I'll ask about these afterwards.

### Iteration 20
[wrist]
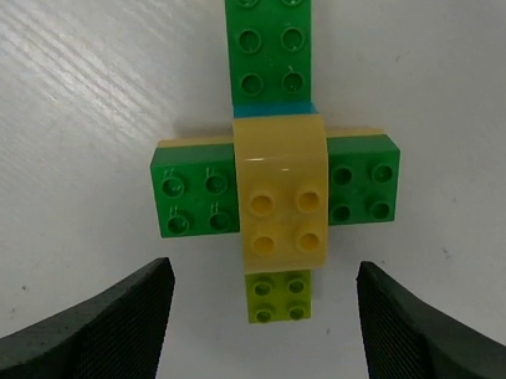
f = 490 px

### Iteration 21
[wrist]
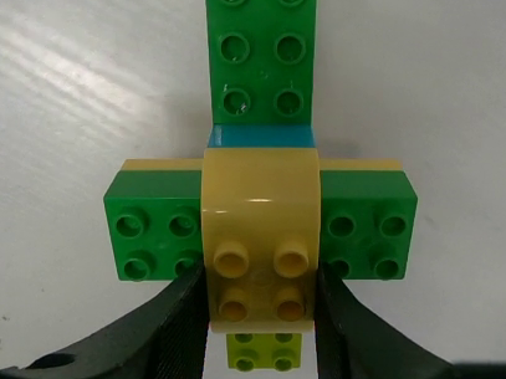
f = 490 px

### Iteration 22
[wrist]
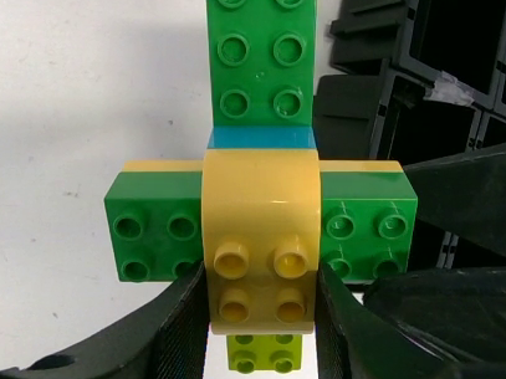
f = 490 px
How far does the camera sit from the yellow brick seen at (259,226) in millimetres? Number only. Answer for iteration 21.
128
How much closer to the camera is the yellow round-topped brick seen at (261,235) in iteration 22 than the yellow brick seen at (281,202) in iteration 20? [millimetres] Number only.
45
